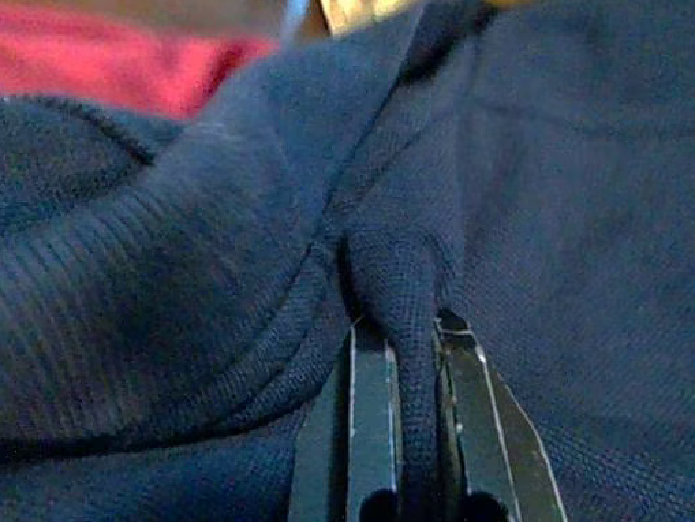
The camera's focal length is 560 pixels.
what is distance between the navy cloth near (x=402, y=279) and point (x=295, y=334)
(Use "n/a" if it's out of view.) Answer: 20mm
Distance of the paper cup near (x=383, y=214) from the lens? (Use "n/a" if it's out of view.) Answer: n/a
